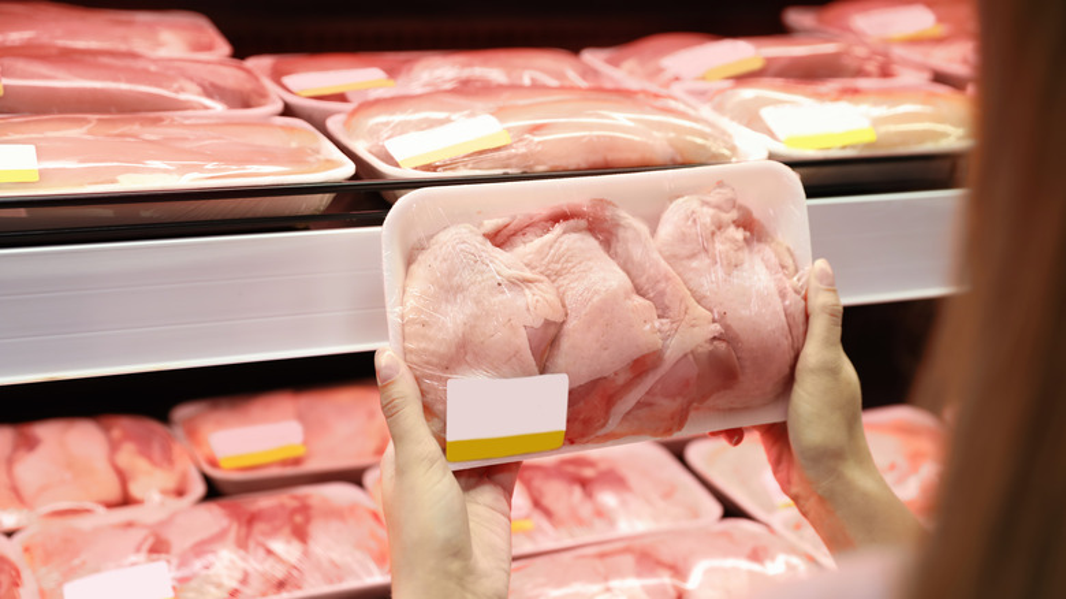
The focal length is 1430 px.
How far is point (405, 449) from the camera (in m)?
0.825
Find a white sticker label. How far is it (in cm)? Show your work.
Location: (447, 141)
Endpoints: (388, 152), (506, 130)
Span in the image = √((506 − 388)² + (152 − 130)²) = 120 px
Physical span ≈ 8.0 cm
Distance = focal length × physical span ÷ span in the image = 1430 × 8.0 ÷ 120 = 95.3 cm
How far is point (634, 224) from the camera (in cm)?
88.9
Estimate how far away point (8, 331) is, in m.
0.835
